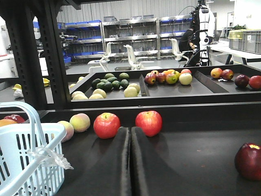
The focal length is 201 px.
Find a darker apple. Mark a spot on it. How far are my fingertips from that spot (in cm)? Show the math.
Where the fingertips would meet: at (129, 142), depth ≈ 12.0 cm
Darker apple: at (248, 161), depth ≈ 47.1 cm
Ahead = object depth - fingertip depth = 47.1 - 12.0 = 35.1 cm
Right of the fingertips ≈ 27.7 cm
Down from the fingertips ≈ 13.0 cm
Total distance = √(ahead² + right² + down²) = √(35.1² + 27.7² + 13.0²) = 46.6 cm
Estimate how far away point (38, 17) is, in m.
0.788
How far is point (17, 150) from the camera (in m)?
0.554
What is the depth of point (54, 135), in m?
0.531
